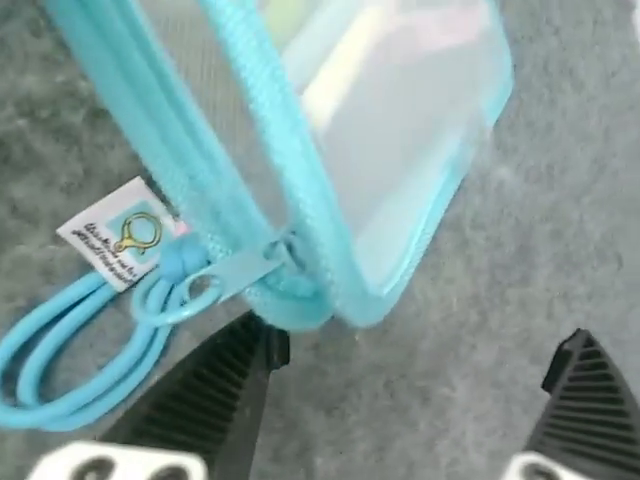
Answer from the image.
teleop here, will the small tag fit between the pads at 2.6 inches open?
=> Yes
